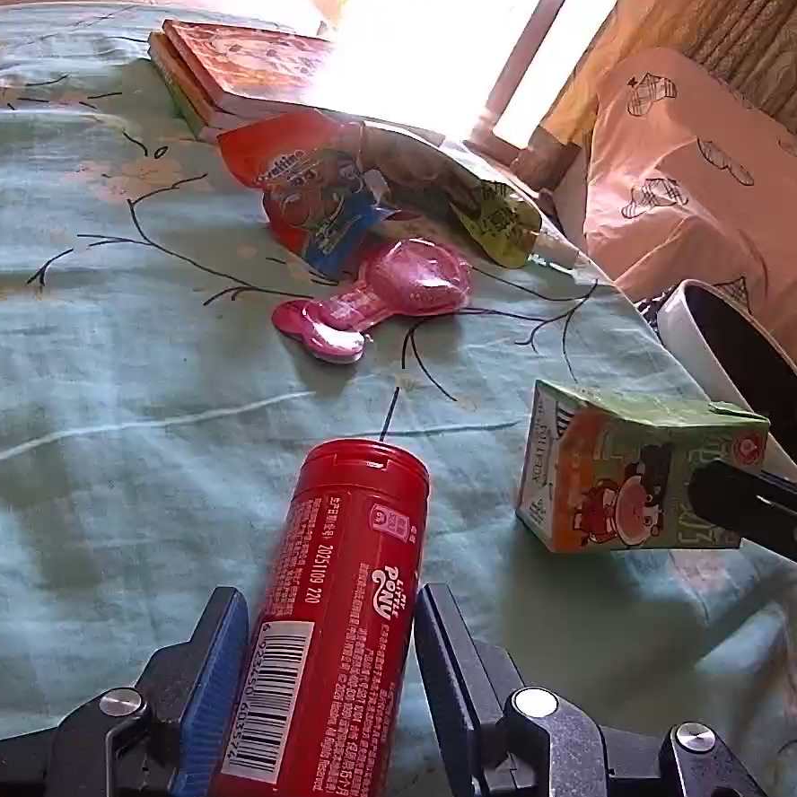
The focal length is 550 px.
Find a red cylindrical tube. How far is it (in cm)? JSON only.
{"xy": [309, 739], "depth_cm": 9.2}
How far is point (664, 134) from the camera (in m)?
1.132
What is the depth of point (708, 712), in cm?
14.9
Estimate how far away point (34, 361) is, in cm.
14.7
